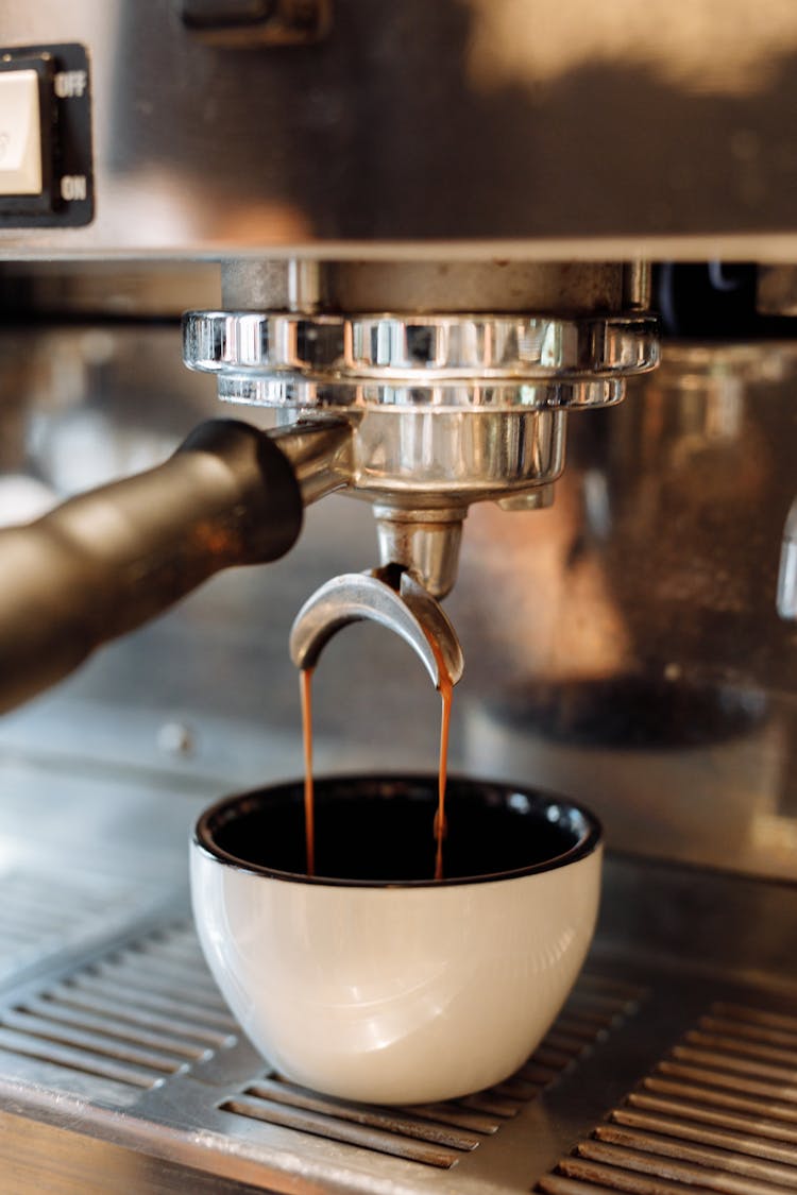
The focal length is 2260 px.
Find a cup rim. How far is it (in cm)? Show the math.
Position in the image: (400, 780)
Edge pixels: (194, 833), (600, 830)
Size in the image = √((600 − 194)² + (833 − 830)²) = 406 px
Real size ≈ 9.4 cm
Distance = focal length × real size / size in the image = 2260 × 9.4 / 406 = 52.3 cm
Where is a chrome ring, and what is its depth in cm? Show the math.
Position in the image: (420, 359)
Edge pixels: (186, 355), (656, 362)
Size in the image = √((656 − 186)² + (362 − 355)²) = 470 px
Real size ≈ 9.4 cm
Distance = focal length × real size / size in the image = 2260 × 9.4 / 470 = 45.2 cm
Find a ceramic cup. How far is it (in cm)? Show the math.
Position in the image: (395, 929)
Edge pixels: (199, 929), (593, 926)
Size in the image = √((593 − 199)² + (929 − 926)²) = 394 px
Real size ≈ 8.7 cm
Distance = focal length × real size / size in the image = 2260 × 8.7 / 394 = 49.9 cm
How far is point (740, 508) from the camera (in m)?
0.577
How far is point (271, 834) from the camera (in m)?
0.550
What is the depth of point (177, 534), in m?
0.405
